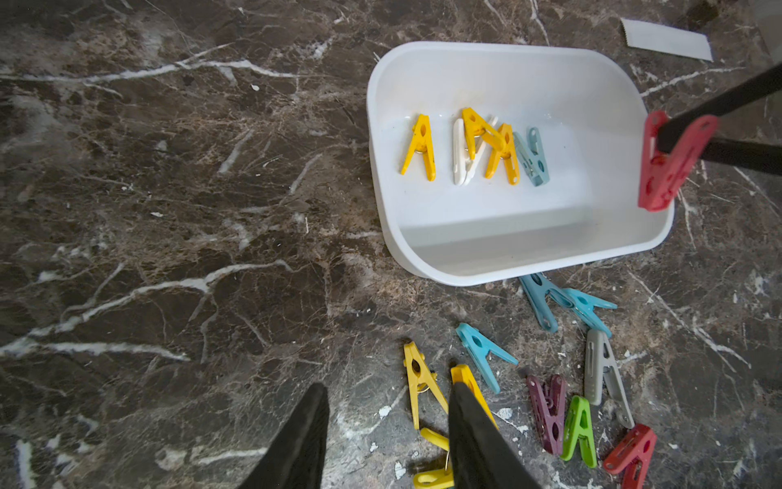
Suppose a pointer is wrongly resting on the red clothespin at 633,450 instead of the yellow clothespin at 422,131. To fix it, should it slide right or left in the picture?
left
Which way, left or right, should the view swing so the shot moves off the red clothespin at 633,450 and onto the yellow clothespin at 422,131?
left
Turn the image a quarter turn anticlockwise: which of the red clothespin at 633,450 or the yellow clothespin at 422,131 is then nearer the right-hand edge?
the red clothespin
